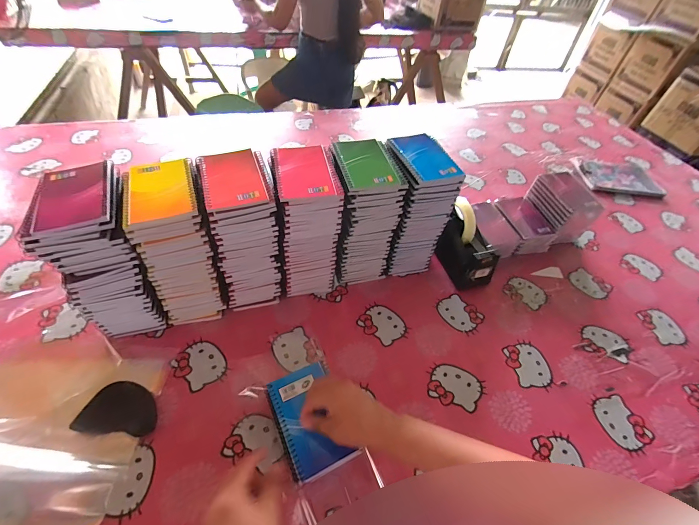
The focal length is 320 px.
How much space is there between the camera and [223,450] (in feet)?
1.496

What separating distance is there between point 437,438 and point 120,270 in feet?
1.568

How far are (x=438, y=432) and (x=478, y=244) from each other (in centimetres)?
38.5

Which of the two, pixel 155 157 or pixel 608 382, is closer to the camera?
pixel 608 382

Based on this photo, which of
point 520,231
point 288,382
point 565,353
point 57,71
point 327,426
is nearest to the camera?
point 327,426

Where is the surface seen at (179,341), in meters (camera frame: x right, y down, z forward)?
(-0.289, 0.135, 0.551)

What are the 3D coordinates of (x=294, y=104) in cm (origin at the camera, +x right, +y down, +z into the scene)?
(-44.2, -126.6, 260.9)

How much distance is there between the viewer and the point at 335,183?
1.586ft

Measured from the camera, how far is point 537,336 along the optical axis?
60.2cm

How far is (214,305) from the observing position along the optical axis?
1.860ft

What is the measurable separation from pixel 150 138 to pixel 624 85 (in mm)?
2476

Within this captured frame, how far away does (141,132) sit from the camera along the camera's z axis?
97.1cm

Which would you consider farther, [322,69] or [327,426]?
[322,69]

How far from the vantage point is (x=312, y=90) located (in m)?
1.754

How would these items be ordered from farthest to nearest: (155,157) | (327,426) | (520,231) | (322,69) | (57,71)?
1. (57,71)
2. (322,69)
3. (155,157)
4. (520,231)
5. (327,426)

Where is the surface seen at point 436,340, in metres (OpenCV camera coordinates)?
(0.158, 0.141, 0.589)

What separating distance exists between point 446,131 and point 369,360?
908 millimetres

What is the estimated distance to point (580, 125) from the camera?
1201 mm

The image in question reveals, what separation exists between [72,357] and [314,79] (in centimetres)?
164.7

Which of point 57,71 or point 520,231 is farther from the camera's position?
point 57,71

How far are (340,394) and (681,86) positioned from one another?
7.526 feet

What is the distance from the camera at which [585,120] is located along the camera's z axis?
1210 mm

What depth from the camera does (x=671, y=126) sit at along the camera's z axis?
1685mm
